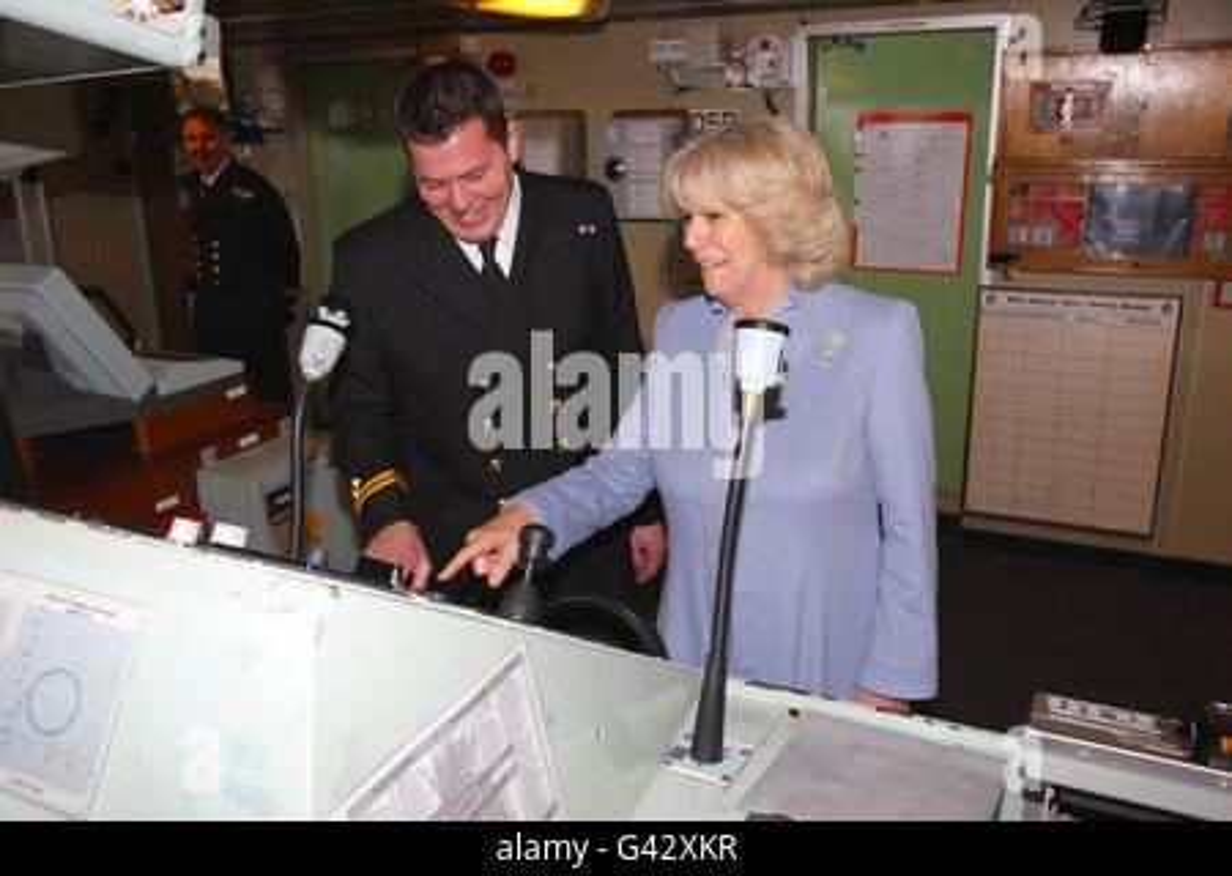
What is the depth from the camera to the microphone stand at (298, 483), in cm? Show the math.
Edge pixels: (302, 385), (294, 561)
True size parallel to the image plane ≈ 27.5 cm
Apparent size = √((302 - 294)² + (561 - 385)²) = 176 px
Focal length ≈ 970 px
Depth = focal length · true size / apparent size = 970 · 27.5 / 176 = 151.6 cm
